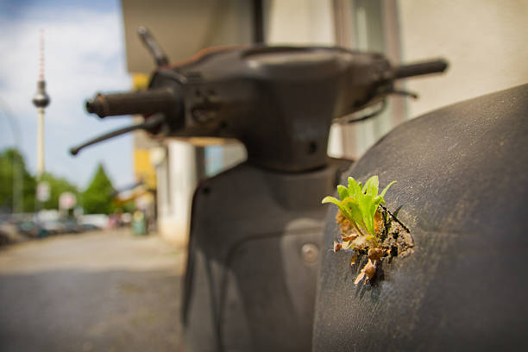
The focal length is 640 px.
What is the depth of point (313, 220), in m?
0.981
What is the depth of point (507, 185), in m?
0.478
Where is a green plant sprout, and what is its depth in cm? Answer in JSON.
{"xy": [362, 222], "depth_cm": 53.5}
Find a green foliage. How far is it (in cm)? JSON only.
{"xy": [360, 203], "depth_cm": 53.5}
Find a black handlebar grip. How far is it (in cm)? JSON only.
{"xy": [133, 103], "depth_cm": 89.3}
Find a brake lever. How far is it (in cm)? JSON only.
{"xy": [116, 133], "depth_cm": 94.3}
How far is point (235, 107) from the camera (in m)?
0.979
